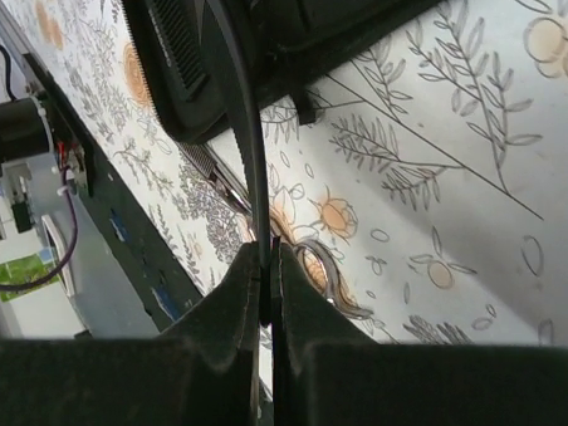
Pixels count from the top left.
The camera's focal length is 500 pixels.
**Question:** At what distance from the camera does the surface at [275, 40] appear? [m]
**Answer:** 0.174 meters

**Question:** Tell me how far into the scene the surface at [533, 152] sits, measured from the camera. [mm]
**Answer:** 120 millimeters

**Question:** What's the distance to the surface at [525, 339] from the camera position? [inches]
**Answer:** 5.5 inches

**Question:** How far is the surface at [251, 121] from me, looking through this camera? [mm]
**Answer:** 136 millimeters

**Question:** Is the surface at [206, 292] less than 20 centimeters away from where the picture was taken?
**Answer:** no

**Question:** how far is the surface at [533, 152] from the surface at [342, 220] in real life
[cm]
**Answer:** 8.1 centimeters

